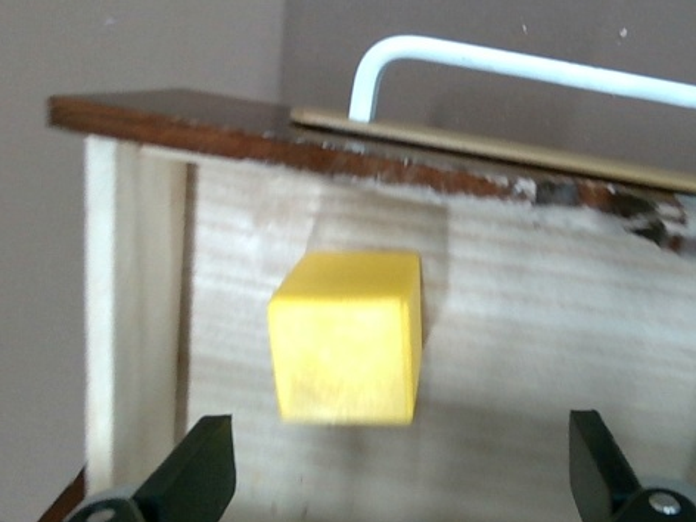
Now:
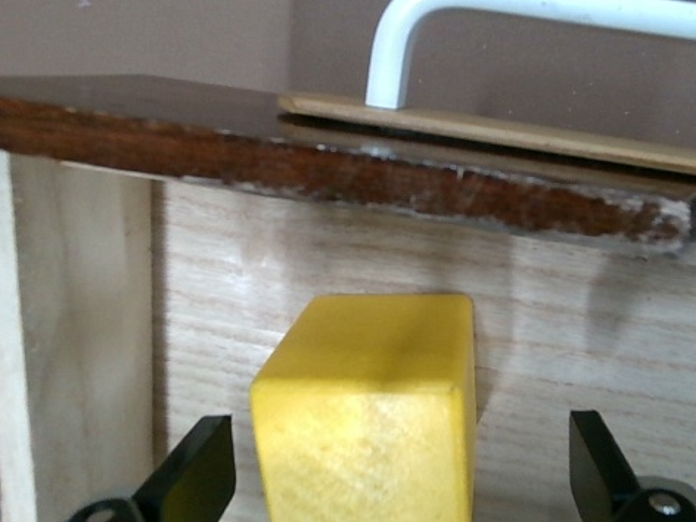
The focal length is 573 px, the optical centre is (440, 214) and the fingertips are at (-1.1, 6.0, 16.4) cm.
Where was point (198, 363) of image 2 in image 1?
[215, 304]
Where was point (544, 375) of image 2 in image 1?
[471, 311]
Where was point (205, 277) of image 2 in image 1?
[224, 239]
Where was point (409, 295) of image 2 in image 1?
[374, 252]
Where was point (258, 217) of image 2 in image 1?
[266, 194]
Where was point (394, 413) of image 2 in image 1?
[363, 319]
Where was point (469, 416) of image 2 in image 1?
[414, 329]
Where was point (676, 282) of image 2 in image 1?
[561, 244]
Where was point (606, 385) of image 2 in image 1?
[514, 319]
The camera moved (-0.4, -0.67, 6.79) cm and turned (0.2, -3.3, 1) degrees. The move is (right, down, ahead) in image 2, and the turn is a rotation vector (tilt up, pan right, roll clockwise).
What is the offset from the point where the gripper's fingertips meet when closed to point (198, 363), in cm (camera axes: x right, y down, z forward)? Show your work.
Match in image 1: (215, 304)
Lens distortion: small
Corrected for the turn = (215, 304) rotated by (-0.2, 3.3, -1) degrees = (254, 308)
Disparity in x = 254 - 198 = 56 px
Pixels from centre = 254 - 440 = -186 px
Depth = (focal length * move right - pixels from centre * move ahead) / disparity = (573 * (-0.4) - (-186) * 6.79) / 56 = (-229.2 - (-1262.94)) / 56 = 1033.74 / 56 = 18.5 cm
Right of the camera = (x - centre x) * depth / focal length = (198 - 440) * 18.5 / 573 = -7.8 cm
Down from the camera = (y - centre y) * depth / focal length = (363 - 214) * 18.5 / 573 = 4.8 cm
From the fingertips = (right, down, depth) - fingertips = (-7.8, 4.8, 18.5) - (-1.1, 6.0, 16.4) = (-6.7, -1.2, 2.1) cm
Would the fingertips close on that exact spot? no
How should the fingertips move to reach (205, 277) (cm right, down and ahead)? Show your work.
Match in image 1: (224, 239)
Lens distortion: small
Corrected for the turn = (224, 239) rotated by (-0.2, 3.3, -1) degrees = (261, 244)
Disparity in x = 261 - 205 = 56 px
Pixels from centre = 261 - 440 = -179 px
Depth = (focal length * move right - pixels from centre * move ahead) / disparity = (573 * (-0.4) - (-179) * 6.79) / 56 = (-229.2 - (-1215.41)) / 56 = 986.21 / 56 = 17.6 cm
Right of the camera = (x - centre x) * depth / focal length = (205 - 440) * 17.6 / 573 = -7.2 cm
Down from the camera = (y - centre y) * depth / focal length = (277 - 214) * 17.6 / 573 = 1.9 cm
From the fingertips = (right, down, depth) - fingertips = (-7.2, 1.9, 17.6) - (-1.1, 6.0, 16.4) = (-6.1, -4.1, 1.2) cm
Would the fingertips close on that exact spot? no
